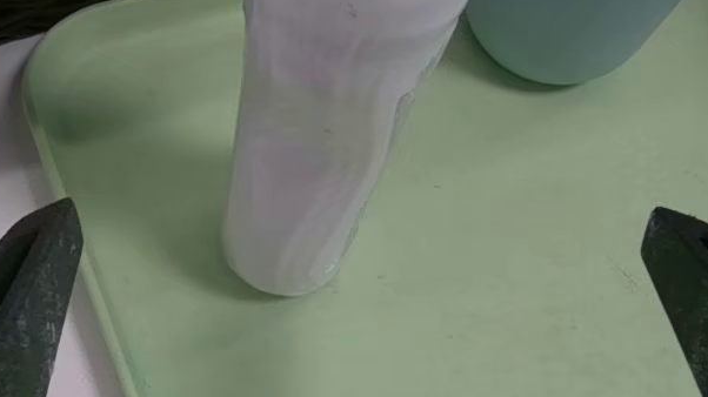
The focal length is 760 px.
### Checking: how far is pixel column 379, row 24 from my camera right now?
123 millimeters

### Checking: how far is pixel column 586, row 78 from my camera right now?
273 millimeters

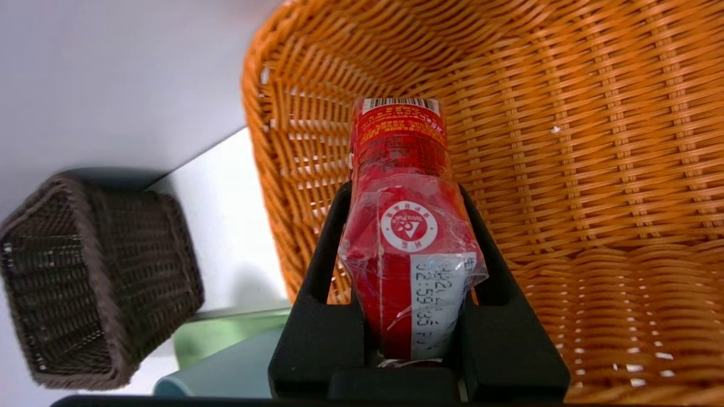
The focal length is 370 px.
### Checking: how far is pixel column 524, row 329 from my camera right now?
76 millimeters

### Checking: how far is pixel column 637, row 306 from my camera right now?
144 millimeters

